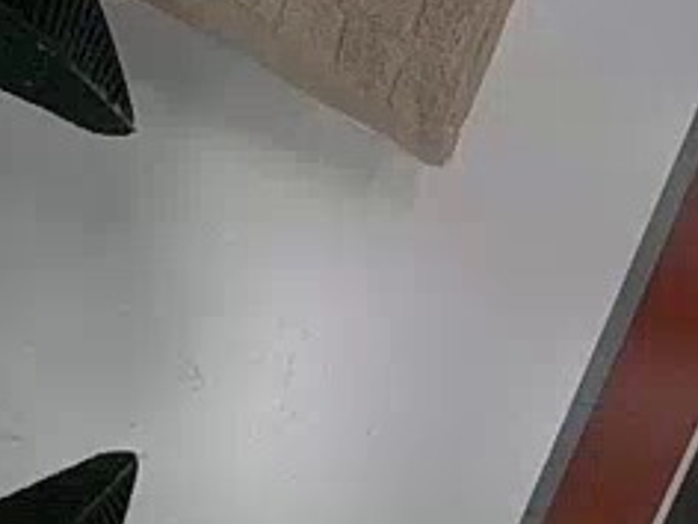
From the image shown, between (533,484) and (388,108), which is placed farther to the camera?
(533,484)

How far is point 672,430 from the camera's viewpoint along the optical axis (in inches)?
93.85

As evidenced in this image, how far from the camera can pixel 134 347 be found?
23.3 centimetres

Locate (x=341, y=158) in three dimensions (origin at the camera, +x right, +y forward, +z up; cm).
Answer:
(-0.3, 25.8, 4.1)

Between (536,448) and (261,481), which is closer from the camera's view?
(261,481)

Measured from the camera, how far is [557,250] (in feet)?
1.15

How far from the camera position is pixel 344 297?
0.28 m

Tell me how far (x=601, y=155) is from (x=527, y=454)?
0.607 feet

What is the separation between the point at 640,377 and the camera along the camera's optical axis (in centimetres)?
212.4

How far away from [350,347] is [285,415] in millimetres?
41

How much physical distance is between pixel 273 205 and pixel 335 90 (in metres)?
0.05

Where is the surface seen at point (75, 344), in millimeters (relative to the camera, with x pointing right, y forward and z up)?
(-92, 221, -28)

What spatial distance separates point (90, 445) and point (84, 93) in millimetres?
132

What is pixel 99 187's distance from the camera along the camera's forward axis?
0.693ft

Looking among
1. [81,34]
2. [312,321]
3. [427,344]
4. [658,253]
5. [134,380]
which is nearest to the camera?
[81,34]

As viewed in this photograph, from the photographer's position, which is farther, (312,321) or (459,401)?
(459,401)

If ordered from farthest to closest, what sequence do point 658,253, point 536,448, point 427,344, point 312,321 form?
1. point 658,253
2. point 536,448
3. point 427,344
4. point 312,321

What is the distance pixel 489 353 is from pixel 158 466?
0.585 ft

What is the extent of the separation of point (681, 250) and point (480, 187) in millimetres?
2025

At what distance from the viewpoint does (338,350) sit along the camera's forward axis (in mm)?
284

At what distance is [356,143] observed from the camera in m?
0.26

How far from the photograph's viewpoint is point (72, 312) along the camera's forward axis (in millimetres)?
217

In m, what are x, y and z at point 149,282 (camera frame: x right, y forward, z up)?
(-0.070, 0.229, -0.008)
